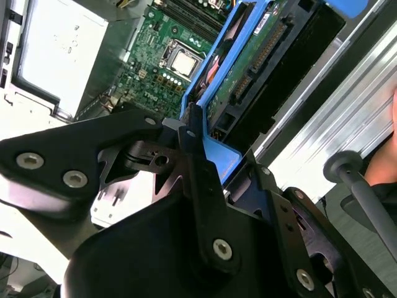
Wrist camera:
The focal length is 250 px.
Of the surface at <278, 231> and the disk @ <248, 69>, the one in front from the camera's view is the surface at <278, 231>.
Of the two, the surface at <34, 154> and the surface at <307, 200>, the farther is the surface at <307, 200>.
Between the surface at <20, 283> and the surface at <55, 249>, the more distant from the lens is the surface at <20, 283>.
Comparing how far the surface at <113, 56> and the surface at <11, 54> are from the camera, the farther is the surface at <113, 56>.
